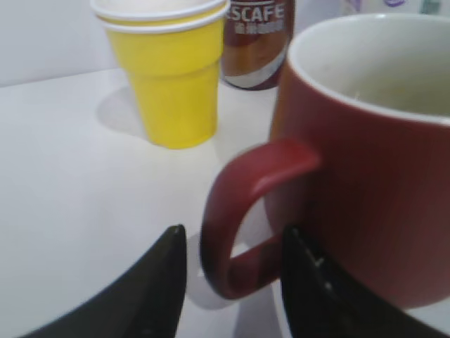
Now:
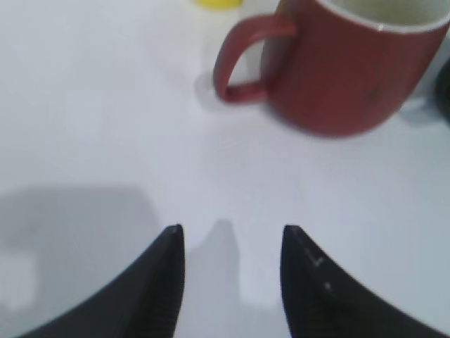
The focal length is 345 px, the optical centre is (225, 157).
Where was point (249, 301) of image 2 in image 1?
out of view
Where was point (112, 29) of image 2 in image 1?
[55, 210]
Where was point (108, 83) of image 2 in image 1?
[48, 300]
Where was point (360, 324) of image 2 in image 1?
on the gripper
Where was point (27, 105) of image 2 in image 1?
out of view
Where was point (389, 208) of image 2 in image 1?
out of view
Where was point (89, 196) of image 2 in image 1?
out of view
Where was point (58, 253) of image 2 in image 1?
out of view
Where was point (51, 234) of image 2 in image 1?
out of view
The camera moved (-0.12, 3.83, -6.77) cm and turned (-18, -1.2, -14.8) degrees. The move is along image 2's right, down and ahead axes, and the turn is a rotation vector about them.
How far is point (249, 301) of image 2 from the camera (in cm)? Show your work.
Match in image 1: out of view, so can't triangulate
Depth ≈ 15.4 cm
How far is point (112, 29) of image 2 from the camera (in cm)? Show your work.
Match in image 1: (55, 210)
Lens distortion: small
Corrected for the turn = (55, 210) rotated by (18, 1.2, 14.8) degrees = (67, 57)
Parallax in x = 67 - 112 = -45 px
Pixels from centre = 67 - 225 = -158 px
Depth = (focal length × move right - pixels from centre × move ahead) / parallax = (345 × (-0.12) - (-158) × (-6.77)) / (-45) = (-41.4 - 1069.66) / (-45) = -1111.06 / (-45) = 24.7 cm
